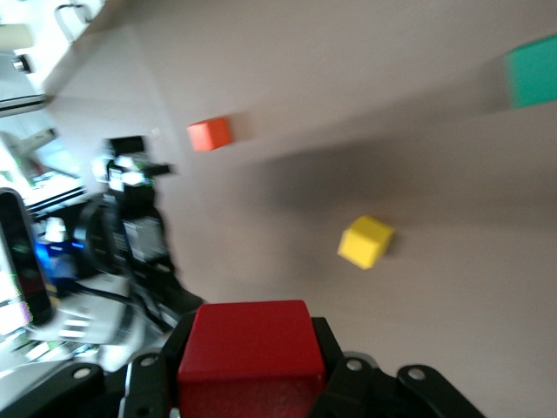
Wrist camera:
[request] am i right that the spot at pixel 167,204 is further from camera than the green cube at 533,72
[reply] Yes
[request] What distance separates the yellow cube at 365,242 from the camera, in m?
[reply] 0.466 meters
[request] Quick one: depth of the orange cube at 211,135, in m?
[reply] 0.598 meters
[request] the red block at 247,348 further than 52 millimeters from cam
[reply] Yes
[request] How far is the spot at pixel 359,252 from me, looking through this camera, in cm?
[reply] 47.8 centimeters
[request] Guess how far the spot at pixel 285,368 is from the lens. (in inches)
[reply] 4.4 inches
